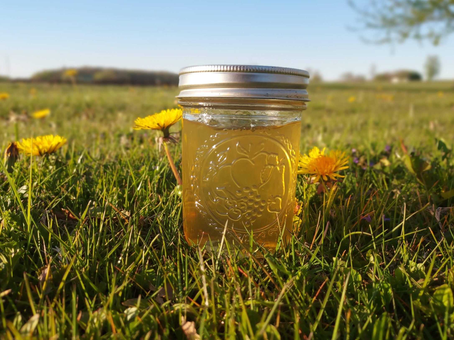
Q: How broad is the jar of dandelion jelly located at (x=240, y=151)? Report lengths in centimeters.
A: Around 6.5 cm
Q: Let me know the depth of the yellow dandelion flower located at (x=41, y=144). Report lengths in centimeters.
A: Around 34.5 cm
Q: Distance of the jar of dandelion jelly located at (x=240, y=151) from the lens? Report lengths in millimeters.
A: Around 280 mm
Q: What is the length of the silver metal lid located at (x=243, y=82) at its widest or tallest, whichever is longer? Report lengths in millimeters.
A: Around 70 mm
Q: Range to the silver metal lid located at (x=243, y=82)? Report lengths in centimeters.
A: Around 26.7 cm
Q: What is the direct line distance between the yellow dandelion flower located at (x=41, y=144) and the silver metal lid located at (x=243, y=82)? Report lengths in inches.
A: Around 6.3 in
